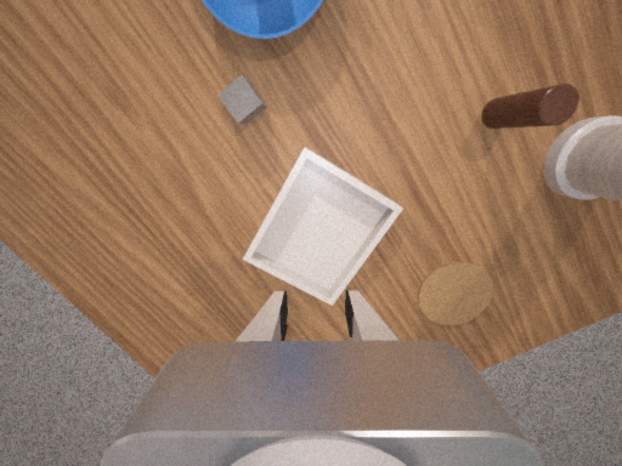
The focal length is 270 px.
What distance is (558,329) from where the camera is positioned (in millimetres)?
393

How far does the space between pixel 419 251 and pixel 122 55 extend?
0.416 meters

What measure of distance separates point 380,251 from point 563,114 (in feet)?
0.712

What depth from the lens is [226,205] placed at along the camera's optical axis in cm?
33.9

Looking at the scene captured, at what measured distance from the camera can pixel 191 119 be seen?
306 millimetres

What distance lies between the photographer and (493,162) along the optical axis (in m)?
0.315

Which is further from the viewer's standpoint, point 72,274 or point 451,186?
point 72,274

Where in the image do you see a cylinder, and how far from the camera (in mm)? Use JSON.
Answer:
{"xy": [532, 108], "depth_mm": 226}

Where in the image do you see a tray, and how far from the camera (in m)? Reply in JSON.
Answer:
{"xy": [321, 228], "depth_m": 0.344}

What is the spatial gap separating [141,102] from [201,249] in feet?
0.608

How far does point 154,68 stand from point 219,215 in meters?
0.173

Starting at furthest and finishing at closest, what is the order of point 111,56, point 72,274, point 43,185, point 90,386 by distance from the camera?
point 90,386 → point 72,274 → point 43,185 → point 111,56

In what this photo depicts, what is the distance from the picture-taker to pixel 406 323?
395 mm

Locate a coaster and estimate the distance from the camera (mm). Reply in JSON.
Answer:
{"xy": [454, 293], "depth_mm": 371}

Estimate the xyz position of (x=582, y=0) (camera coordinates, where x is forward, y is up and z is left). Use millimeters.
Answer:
(261, 229, -267)

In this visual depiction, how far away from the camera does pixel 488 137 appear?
0.306 meters

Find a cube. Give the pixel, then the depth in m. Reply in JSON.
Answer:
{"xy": [242, 100], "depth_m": 0.269}

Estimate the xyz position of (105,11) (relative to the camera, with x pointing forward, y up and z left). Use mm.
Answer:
(273, 227, 211)

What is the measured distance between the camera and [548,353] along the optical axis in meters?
1.584

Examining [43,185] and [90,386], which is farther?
[90,386]

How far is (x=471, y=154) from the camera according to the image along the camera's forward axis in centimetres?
31.2
